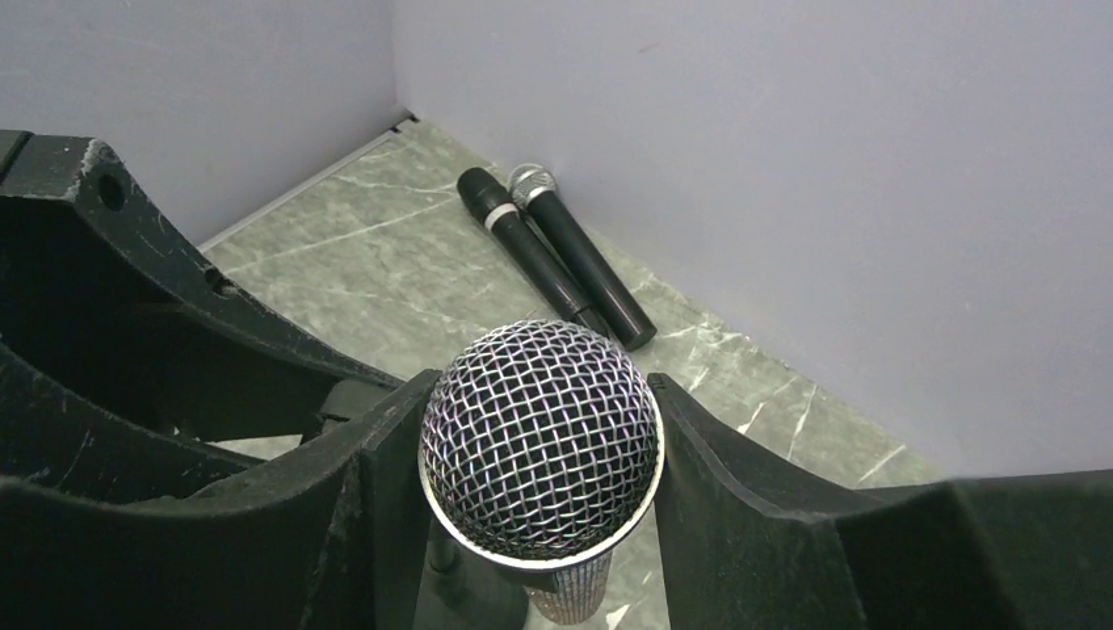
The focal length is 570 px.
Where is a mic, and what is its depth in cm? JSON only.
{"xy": [542, 432], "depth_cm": 10.3}
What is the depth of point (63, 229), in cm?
11.0
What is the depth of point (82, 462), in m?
0.099
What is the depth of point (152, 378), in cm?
14.6
